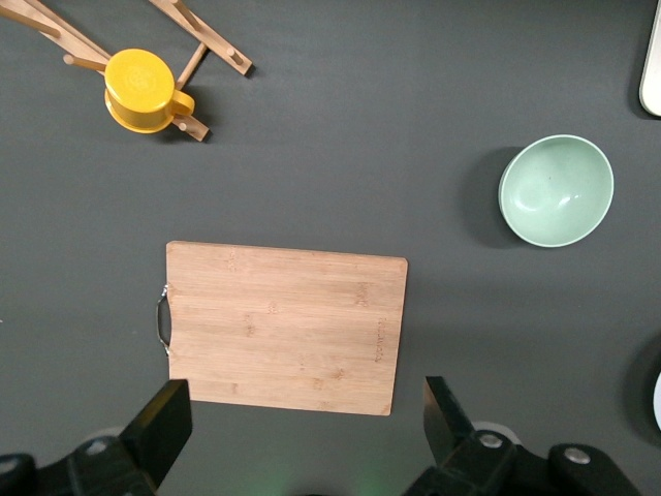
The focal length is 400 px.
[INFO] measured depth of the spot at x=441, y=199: 0.538 m
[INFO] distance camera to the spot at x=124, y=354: 0.595 m
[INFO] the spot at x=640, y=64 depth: 0.498 m
